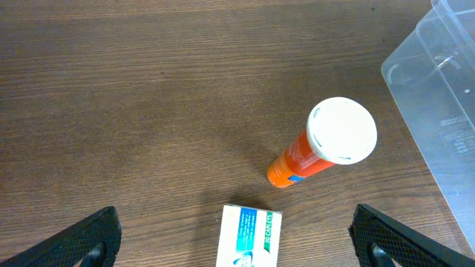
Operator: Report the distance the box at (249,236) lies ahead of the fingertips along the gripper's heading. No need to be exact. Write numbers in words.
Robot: Seven centimetres.
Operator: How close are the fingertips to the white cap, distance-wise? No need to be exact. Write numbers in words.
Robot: Seven centimetres.
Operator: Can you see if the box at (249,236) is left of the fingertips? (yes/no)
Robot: No.
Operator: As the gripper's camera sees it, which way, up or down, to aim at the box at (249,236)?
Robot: Down.
